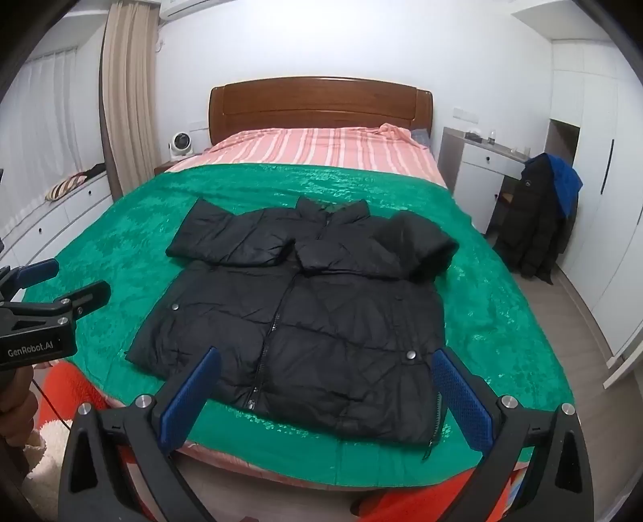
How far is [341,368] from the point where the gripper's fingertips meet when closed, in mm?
212

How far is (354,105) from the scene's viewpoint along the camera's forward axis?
1.612 metres

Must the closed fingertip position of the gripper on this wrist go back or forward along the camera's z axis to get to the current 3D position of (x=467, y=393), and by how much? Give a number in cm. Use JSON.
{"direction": "back", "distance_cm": 5.5}

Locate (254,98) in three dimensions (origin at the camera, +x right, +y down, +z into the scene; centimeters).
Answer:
(-58.7, -149.4, 163.3)

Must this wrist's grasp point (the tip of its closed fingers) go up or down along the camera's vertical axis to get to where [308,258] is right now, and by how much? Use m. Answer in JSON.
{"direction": "up", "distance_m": 0.070}

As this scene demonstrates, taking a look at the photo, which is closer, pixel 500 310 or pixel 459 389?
pixel 459 389

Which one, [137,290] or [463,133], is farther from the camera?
[463,133]

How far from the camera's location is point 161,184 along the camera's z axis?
3.344ft

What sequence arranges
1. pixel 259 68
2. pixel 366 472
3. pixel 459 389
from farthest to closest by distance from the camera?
1. pixel 259 68
2. pixel 366 472
3. pixel 459 389

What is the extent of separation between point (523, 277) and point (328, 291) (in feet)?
6.268

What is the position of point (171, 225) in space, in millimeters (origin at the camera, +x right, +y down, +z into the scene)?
(-497, -165, 685)

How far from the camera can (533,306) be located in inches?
50.44

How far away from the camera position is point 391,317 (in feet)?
1.281

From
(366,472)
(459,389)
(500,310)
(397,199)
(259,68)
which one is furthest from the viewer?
(259,68)

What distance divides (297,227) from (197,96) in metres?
2.191

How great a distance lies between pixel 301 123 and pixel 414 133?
914 millimetres

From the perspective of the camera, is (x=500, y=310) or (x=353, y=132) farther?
(x=353, y=132)

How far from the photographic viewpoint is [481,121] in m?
1.576

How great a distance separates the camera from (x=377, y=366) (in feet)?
1.073

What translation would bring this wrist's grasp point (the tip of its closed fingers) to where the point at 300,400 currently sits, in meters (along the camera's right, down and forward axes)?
(-0.031, 0.120, 0.155)

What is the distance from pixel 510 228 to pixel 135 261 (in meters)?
2.085

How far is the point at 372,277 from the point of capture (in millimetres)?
467

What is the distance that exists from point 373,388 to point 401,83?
7.154ft

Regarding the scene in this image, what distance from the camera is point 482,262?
23.07 inches

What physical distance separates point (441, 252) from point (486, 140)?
2.002 meters

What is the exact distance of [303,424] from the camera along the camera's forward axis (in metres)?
0.281

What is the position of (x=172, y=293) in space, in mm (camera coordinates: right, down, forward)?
(-301, 35, 424)
